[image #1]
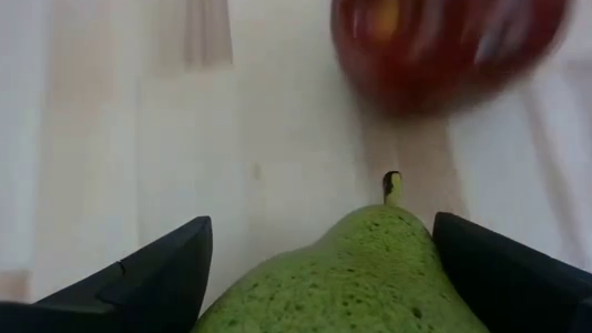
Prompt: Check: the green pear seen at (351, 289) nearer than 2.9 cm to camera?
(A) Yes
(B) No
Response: (B)

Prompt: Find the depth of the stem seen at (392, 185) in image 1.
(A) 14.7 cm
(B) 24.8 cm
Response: (A)

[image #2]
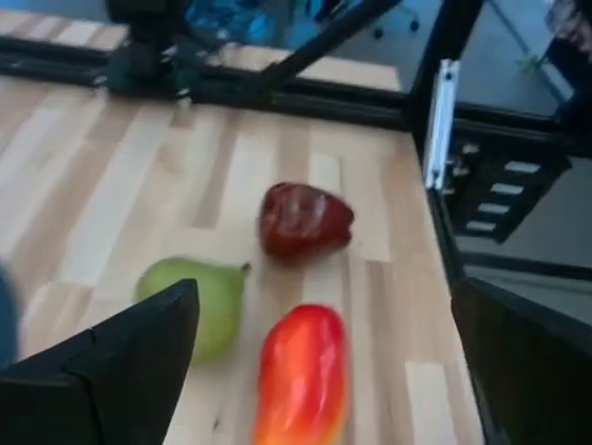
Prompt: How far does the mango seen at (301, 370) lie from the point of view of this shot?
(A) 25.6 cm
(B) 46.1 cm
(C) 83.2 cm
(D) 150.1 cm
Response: (A)

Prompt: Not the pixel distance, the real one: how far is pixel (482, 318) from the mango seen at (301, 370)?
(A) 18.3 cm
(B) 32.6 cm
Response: (A)

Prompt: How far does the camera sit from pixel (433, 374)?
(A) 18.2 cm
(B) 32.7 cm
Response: (B)

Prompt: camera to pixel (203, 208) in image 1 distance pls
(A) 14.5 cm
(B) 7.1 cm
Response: (A)

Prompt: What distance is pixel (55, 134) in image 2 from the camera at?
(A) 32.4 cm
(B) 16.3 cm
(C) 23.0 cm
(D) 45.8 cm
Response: (D)

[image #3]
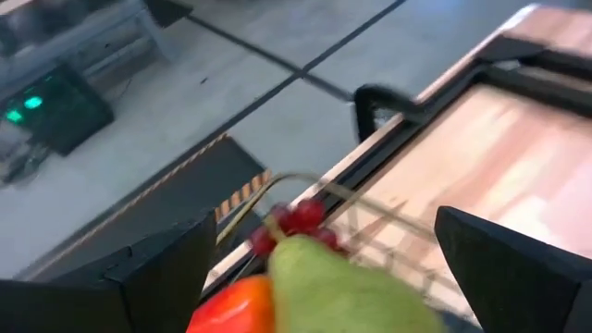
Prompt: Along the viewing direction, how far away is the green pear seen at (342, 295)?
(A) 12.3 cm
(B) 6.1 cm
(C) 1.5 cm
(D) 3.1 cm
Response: (A)

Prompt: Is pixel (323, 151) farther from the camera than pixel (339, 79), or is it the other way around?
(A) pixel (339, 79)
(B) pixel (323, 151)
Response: (A)

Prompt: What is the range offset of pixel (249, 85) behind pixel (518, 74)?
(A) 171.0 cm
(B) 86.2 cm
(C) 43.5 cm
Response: (A)

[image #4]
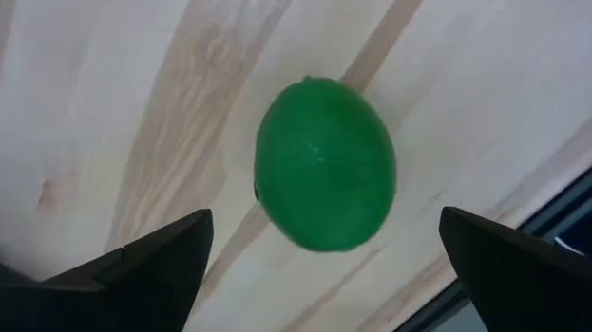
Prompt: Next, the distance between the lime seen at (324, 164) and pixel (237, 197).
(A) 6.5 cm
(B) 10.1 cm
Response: (B)

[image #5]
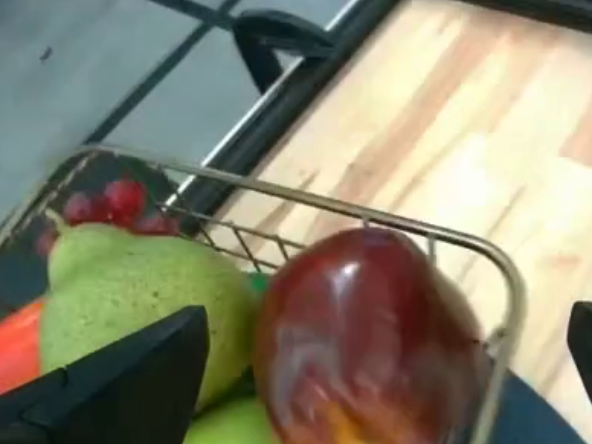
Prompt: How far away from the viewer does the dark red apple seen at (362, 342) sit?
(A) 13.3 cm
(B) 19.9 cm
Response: (A)

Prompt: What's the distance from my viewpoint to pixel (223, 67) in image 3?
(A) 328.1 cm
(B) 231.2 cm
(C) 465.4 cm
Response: (B)

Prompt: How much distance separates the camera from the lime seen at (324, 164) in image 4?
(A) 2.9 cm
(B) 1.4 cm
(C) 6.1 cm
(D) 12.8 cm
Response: (D)

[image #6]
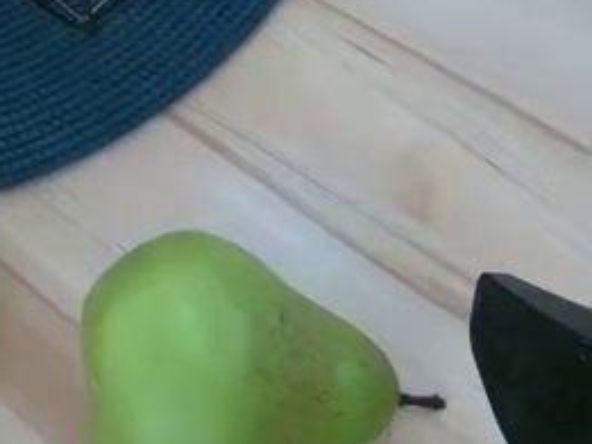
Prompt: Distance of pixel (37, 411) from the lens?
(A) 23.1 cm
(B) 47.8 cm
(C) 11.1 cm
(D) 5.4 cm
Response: (A)

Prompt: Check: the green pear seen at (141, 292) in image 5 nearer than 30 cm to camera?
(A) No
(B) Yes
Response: (B)

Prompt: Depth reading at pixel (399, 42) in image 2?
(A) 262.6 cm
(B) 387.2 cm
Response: (A)

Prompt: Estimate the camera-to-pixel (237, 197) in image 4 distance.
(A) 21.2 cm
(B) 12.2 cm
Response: (A)

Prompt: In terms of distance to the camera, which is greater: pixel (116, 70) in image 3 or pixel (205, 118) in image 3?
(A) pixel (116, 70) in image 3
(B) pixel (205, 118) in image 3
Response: (A)

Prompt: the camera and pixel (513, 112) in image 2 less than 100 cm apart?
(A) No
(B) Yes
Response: (B)

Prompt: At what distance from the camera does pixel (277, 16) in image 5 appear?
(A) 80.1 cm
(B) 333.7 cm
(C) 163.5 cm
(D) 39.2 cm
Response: (D)

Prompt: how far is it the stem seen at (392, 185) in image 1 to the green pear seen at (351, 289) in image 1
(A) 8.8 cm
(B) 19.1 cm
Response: (A)

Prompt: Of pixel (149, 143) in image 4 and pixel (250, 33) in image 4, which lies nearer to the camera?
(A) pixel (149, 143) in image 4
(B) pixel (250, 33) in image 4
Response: (B)

